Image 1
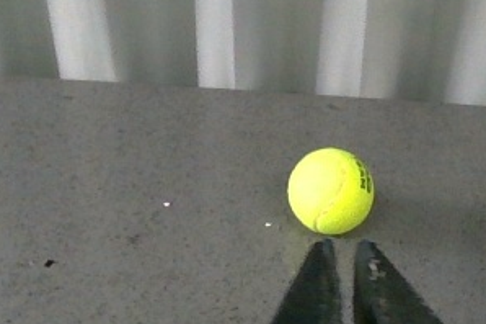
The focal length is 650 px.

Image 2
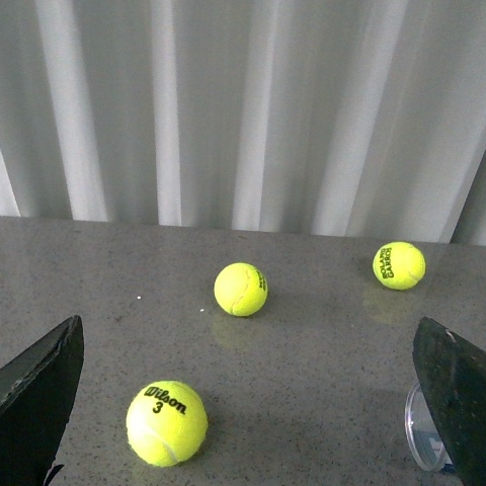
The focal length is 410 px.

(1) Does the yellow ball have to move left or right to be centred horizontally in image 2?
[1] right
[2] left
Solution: 1
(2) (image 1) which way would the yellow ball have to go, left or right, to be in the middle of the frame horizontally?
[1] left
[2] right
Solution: 1
